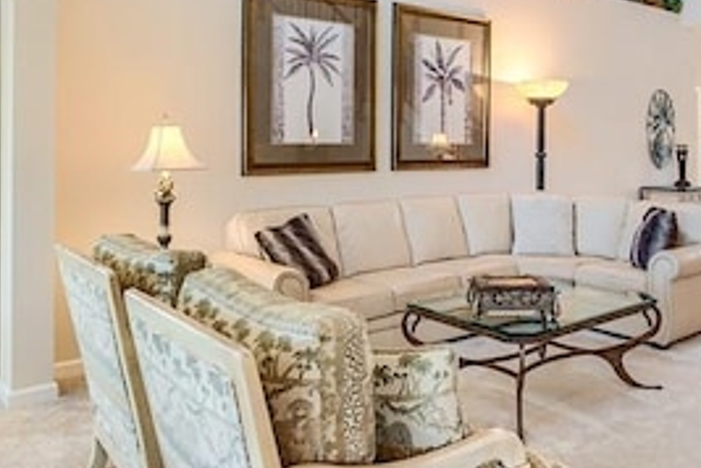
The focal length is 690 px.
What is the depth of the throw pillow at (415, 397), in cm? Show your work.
Edges: (416, 348), (416, 455)
True size ≈ 25.5 cm
Apparent size = 455 - 348 = 107 px
Depth = focal length × true size / apparent size = 690 × 25.5 / 107 = 164.4 cm
